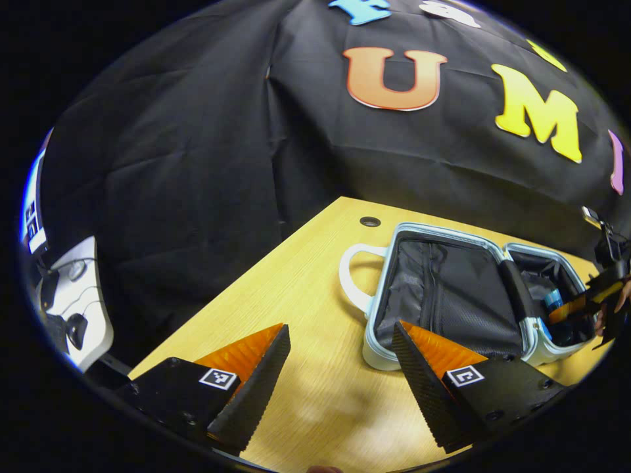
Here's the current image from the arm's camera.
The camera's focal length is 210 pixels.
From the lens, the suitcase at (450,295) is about 23.9 centimeters away.
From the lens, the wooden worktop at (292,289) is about 32.0 centimeters away.
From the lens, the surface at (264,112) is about 53.1 centimeters away.
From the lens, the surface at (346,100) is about 48.8 centimeters away.
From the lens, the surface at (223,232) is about 64.3 centimeters away.
